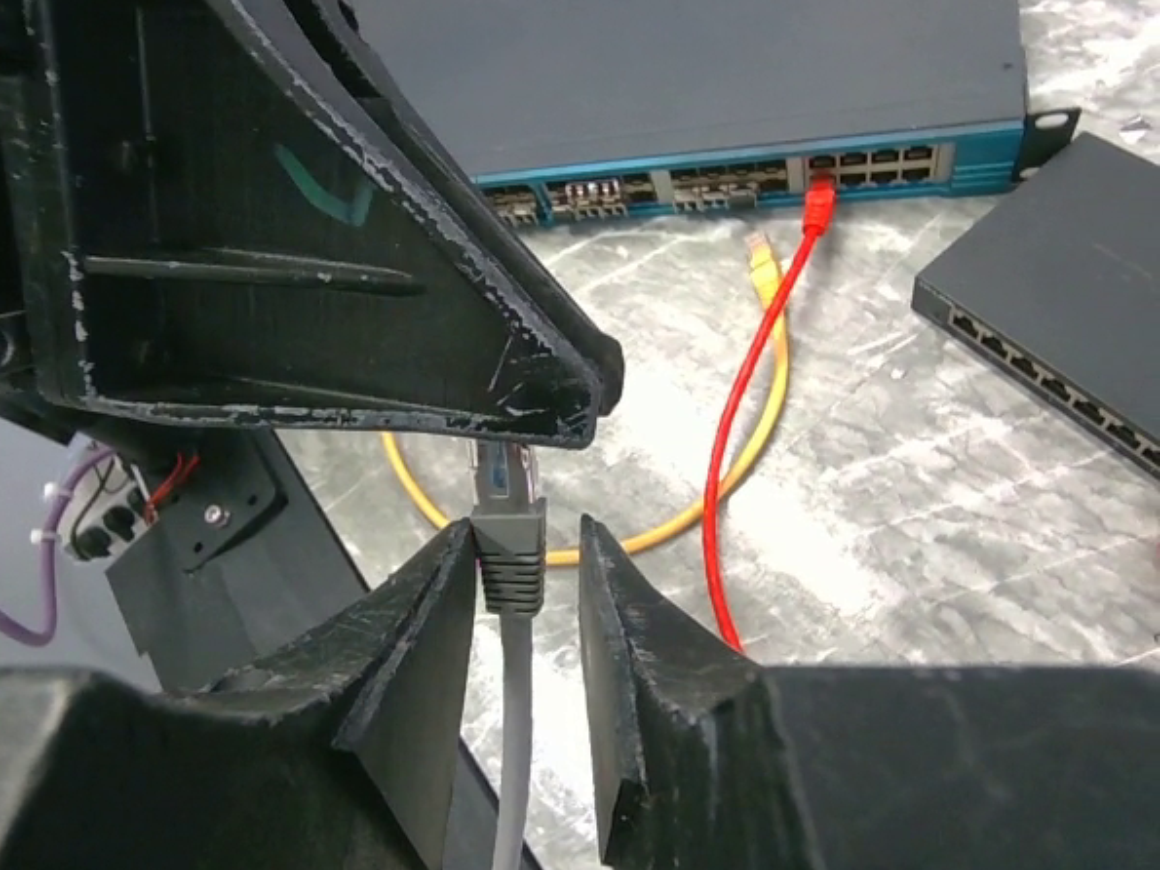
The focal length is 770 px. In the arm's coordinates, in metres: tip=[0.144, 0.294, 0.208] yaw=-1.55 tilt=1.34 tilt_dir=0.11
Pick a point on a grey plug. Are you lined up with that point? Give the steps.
Grey plug: at (503, 473)
Spot straight below the gripper: (523, 539)
Error right in the image ≈ 0.003 m
Error up in the image ≈ 0.007 m
Image right, in the arm's axes = (cos(yaw), sin(yaw)) = (cos(-1.55), sin(-1.55)) = (0.021, -1.000)
Image up, in the arm's axes = (-sin(yaw), cos(yaw)) = (1.000, 0.021)
Move = error right × image right + error up × image up = 0.003 × (0.021, -1.000) + 0.007 × (1.000, 0.021) = (0.007, -0.003) m
Target = tip + move = (0.144, 0.294) + (0.007, -0.003) = (0.151, 0.291) m
Distance to move = √(0.007² + (-0.003)²) = 0.008 m
Lined up (within 0.02 m)? 0.008 < 0.02, so yes
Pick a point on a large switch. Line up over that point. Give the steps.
Large switch: at (693, 61)
Spot straight below the gripper: (523, 539)
Error right in the image ≈ 0.026 m
Error up in the image ≈ 0.308 m
Image right, in the arm's axes = (cos(yaw), sin(yaw)) = (cos(-1.55), sin(-1.55)) = (0.021, -1.000)
Image up, in the arm's axes = (-sin(yaw), cos(yaw)) = (1.000, 0.021)
Move = error right × image right + error up × image up = 0.026 × (0.021, -1.000) + 0.308 × (1.000, 0.021) = (0.309, -0.020) m
Target = tip + move = (0.144, 0.294) + (0.309, -0.020) = (0.453, 0.274) m
Distance to move = √(0.309² + (-0.020)²) = 0.310 m
Already lined up (within 0.02 m)? 0.310 ≥ 0.02, so no
